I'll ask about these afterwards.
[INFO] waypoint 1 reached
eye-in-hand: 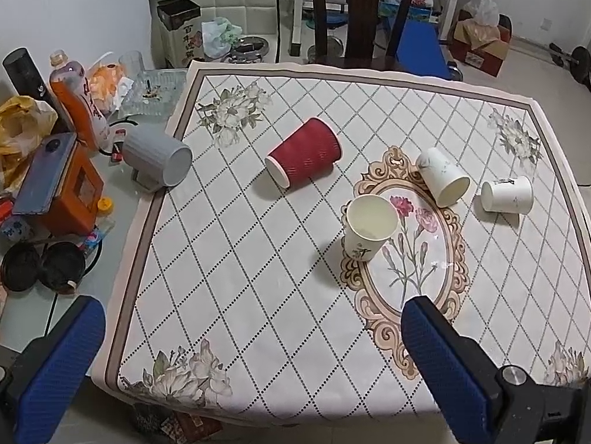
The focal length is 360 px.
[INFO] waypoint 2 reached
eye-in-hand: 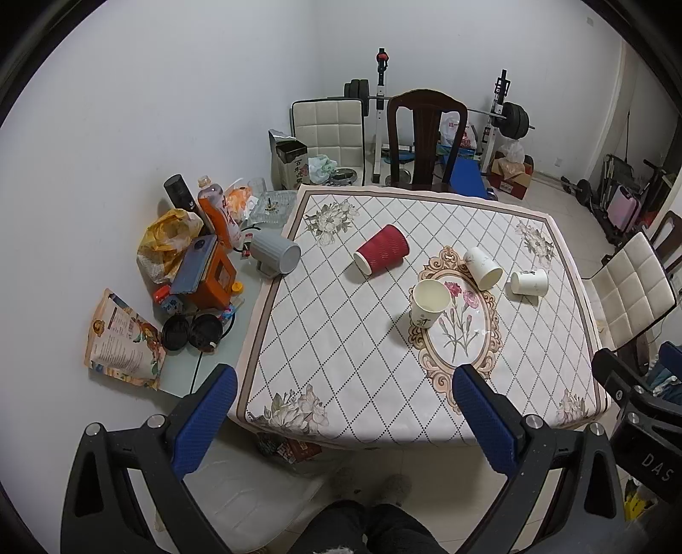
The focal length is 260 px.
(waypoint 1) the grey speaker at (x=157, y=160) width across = 129 millimetres
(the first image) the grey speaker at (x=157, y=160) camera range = 577 millimetres
